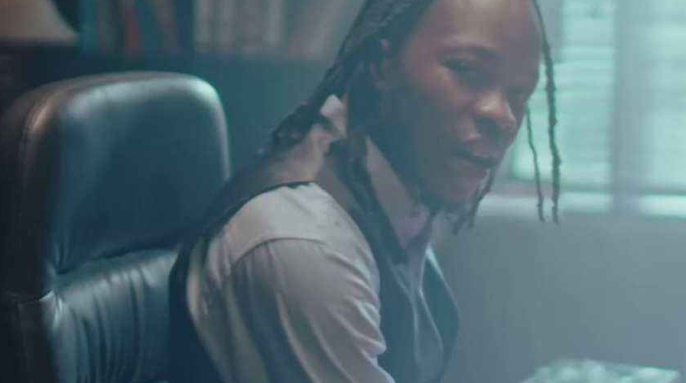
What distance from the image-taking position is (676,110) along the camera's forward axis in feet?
9.57

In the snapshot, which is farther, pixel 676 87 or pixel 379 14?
pixel 676 87

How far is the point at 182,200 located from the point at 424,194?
0.35 m

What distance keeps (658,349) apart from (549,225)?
1.29ft

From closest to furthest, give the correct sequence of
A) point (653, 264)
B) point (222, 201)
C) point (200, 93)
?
point (222, 201) → point (200, 93) → point (653, 264)

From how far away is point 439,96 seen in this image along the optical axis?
1.33 metres

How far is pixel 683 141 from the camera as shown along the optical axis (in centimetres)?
292

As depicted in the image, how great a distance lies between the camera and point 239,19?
123 inches

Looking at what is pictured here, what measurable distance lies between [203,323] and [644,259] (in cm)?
189

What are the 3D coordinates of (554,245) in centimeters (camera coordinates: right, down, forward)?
(52, 13, 297)

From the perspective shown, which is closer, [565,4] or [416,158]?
[416,158]

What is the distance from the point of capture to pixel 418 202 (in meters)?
1.41

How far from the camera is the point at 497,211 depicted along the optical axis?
3013mm

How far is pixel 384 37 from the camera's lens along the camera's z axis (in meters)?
1.38

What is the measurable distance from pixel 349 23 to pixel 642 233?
895 millimetres

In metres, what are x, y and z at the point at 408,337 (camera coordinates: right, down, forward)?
(0.07, 0.16, 1.38)

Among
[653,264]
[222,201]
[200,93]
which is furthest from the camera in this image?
[653,264]

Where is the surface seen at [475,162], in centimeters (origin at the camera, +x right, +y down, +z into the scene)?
(15, -3, 134)

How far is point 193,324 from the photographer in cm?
125

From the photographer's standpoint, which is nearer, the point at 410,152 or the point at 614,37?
the point at 410,152

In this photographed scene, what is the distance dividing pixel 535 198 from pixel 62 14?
4.41 feet

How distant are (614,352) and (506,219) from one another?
412 millimetres

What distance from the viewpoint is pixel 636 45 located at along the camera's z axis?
293cm
